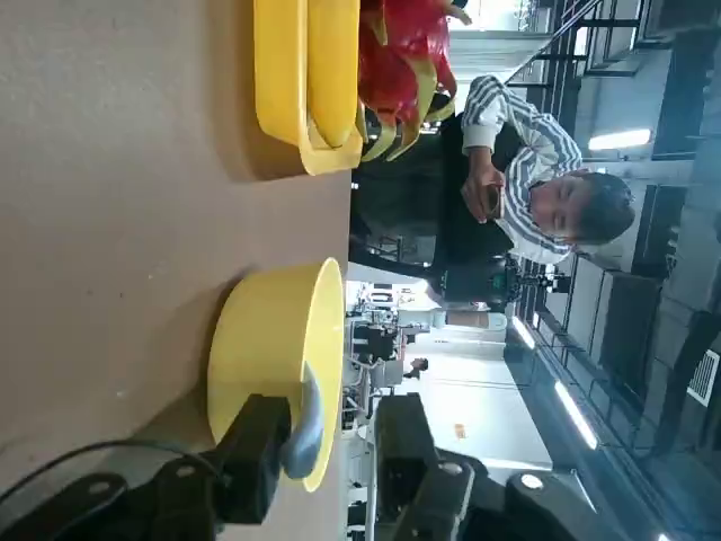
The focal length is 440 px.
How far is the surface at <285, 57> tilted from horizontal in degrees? 58
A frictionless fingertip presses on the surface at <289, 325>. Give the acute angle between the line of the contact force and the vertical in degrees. 72
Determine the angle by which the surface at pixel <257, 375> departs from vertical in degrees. 17
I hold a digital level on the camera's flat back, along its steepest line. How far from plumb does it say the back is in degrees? 5
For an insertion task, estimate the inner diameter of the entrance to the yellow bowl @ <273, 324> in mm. 111
